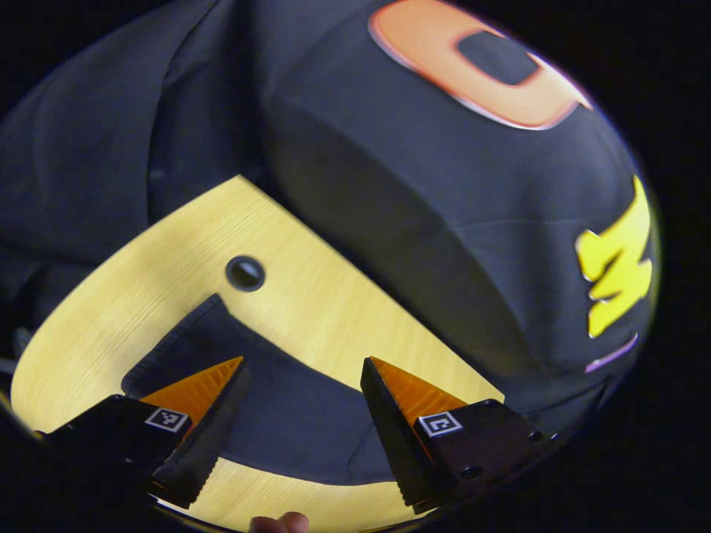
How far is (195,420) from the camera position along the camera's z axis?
58 mm

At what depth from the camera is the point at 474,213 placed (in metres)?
0.299

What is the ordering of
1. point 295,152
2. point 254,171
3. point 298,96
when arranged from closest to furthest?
1. point 298,96
2. point 295,152
3. point 254,171

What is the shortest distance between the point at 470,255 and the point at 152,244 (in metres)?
0.448

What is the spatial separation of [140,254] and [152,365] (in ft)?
0.497

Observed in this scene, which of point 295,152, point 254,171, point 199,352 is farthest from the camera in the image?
point 254,171

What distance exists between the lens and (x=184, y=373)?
165 millimetres

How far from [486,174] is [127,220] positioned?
0.746 m

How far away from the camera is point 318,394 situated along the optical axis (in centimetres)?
24.8

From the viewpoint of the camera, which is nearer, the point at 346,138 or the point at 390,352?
the point at 346,138

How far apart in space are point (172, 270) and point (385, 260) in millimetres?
322

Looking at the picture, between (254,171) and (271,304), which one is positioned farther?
(254,171)

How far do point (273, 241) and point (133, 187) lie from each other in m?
0.403

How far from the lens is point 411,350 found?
16.28 inches

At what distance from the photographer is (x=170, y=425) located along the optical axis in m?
0.045

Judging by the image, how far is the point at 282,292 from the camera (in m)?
0.306

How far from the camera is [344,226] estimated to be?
1.232ft

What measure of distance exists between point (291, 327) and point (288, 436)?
15.9 cm

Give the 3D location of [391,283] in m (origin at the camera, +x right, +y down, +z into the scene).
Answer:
(0.067, 0.034, 0.435)

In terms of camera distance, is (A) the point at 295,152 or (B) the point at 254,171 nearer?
(A) the point at 295,152

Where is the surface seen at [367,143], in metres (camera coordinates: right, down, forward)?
(0.023, -0.180, 0.269)

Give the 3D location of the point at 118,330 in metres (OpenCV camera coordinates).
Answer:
(-0.237, 0.075, 0.142)

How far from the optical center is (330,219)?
37.5 cm
